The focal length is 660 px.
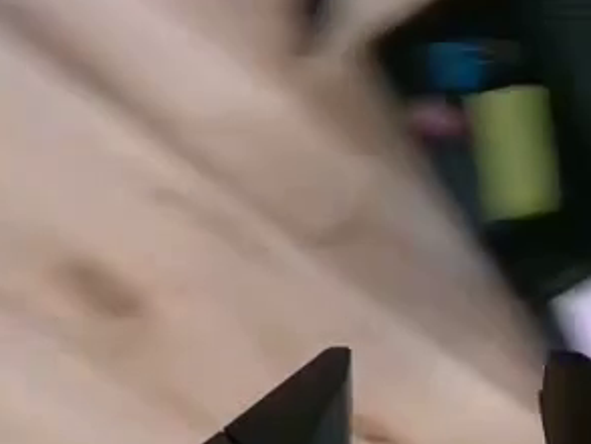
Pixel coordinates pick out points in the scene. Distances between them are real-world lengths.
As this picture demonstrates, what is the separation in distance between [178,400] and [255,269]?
71mm

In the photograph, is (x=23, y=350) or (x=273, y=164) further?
(x=23, y=350)

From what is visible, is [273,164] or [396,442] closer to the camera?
[273,164]

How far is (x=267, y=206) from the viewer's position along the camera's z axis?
0.865ft

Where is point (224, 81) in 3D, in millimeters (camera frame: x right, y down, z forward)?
(-25, -51, 252)

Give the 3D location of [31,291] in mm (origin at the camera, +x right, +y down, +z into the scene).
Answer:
(-105, 29, 284)

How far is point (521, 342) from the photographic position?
0.889 ft

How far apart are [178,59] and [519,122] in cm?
12.8

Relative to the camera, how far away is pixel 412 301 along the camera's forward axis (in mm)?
269

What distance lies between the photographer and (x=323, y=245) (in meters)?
0.266

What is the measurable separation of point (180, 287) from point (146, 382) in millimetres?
47

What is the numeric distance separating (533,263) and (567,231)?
0.062ft

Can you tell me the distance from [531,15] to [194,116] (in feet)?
0.424

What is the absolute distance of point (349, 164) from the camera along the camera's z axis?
25.6 cm

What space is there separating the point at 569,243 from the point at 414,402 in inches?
3.79

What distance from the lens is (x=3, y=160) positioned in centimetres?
26.9

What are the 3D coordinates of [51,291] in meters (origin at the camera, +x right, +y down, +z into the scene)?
(-0.097, 0.029, 0.283)

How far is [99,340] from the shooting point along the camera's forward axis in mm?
287

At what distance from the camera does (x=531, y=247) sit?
0.258 m

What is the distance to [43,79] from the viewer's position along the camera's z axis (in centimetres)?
25.9
